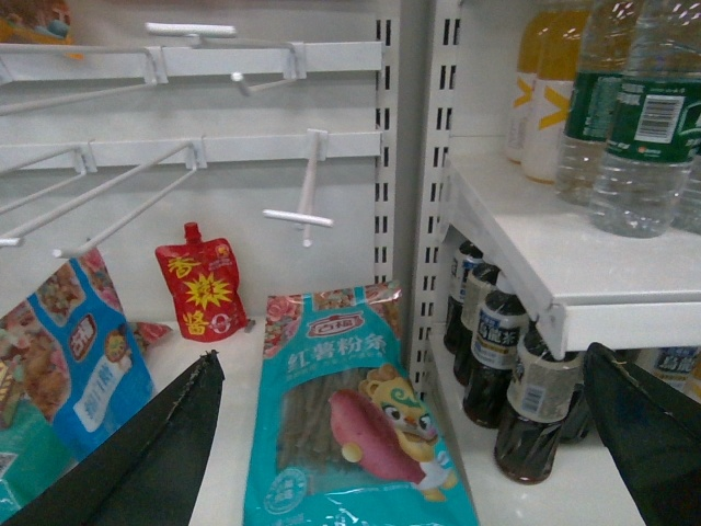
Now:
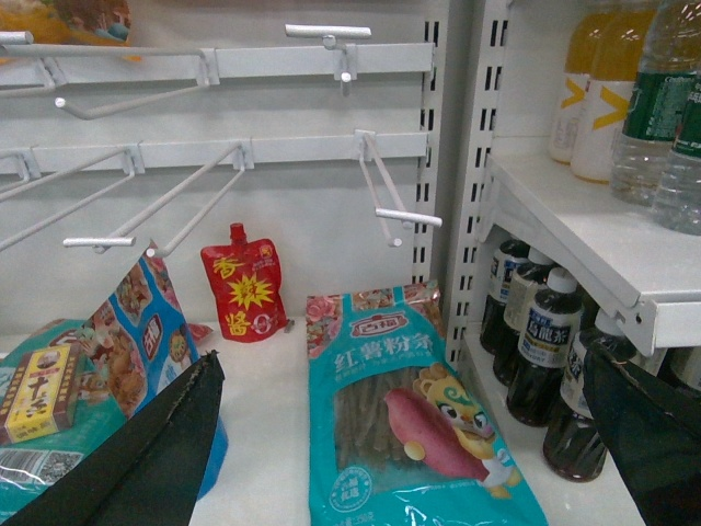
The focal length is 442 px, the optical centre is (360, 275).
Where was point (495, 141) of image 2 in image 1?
[452, 141]
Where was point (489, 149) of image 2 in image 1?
[446, 148]
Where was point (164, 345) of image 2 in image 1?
[98, 345]
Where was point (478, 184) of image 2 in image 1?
[436, 184]
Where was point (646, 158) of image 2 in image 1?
[586, 158]
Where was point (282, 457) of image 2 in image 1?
[225, 458]
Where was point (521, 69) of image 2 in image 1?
[476, 68]
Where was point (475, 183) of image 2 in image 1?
[434, 183]
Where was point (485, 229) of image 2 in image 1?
[444, 229]
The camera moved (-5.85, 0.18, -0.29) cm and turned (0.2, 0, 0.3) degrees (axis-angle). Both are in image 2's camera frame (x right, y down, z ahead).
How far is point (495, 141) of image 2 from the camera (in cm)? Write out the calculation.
In image 1: (452, 141)
Lens distortion: small
Without the rotation = (452, 141) rotated by (-0.2, 0, -0.3) degrees = (451, 142)
Shift in x = 451 - 495 = -44 px
Pixels from centre = 451 - 360 = 91 px
Depth = (focal length · move right - pixels from centre · move ahead) / shift = (442 · (-5.85) - 91 · (-0.29)) / (-44) = (-2585.7 - (-26.39)) / (-44) = -2559.31 / (-44) = 58.2 cm
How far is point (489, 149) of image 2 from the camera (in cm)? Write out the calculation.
In image 1: (446, 148)
Lens distortion: small
Without the rotation = (446, 148) rotated by (-0.2, 0, -0.3) degrees = (445, 149)
Shift in x = 445 - 489 = -44 px
Pixels from centre = 445 - 360 = 85 px
Depth = (focal length · move right - pixels from centre · move ahead) / shift = (442 · (-5.85) - 85 · (-0.29)) / (-44) = (-2585.7 - (-24.65)) / (-44) = -2561.05 / (-44) = 58.2 cm
